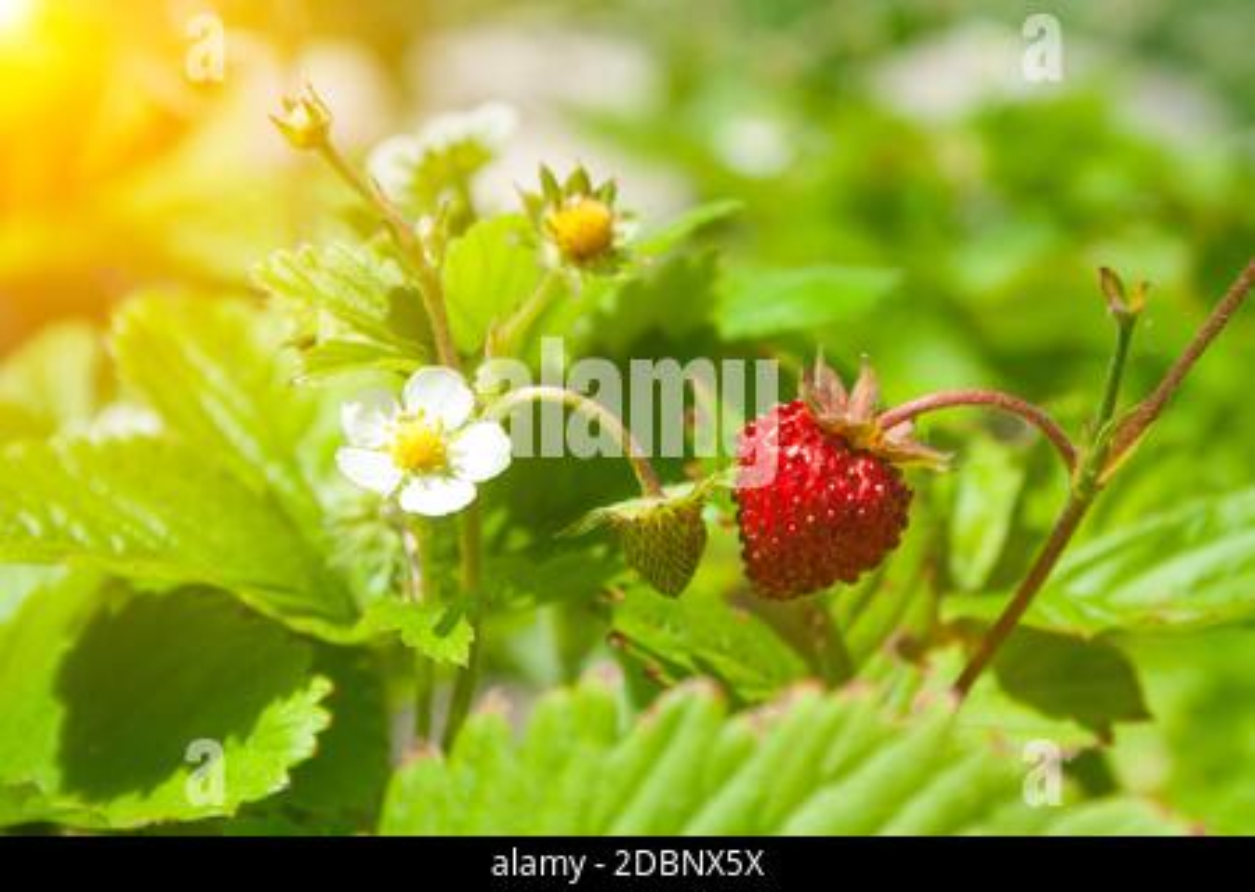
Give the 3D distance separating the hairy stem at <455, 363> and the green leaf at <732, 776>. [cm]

Approximately 3.8 cm.

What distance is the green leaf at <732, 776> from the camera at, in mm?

Approximately 208 mm.

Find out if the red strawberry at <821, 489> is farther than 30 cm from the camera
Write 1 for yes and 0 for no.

0

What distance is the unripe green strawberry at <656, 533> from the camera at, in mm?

Approximately 216 mm.

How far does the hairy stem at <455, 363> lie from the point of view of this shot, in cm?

Approximately 21.7 cm.

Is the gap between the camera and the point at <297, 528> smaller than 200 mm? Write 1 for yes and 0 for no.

0

